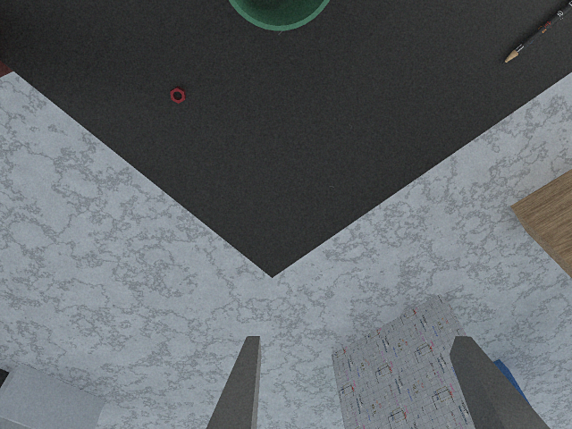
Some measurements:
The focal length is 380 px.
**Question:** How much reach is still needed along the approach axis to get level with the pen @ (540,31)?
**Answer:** That'd be 29.8 cm.

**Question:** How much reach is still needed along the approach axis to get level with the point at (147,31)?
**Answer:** That'd be 28.1 cm.

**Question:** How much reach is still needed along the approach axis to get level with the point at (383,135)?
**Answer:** That'd be 29.8 cm.

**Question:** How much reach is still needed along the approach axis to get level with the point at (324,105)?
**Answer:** That'd be 29.3 cm.

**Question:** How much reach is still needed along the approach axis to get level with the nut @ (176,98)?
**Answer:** That'd be 27.9 cm.

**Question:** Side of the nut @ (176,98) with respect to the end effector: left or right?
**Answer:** Should be left.

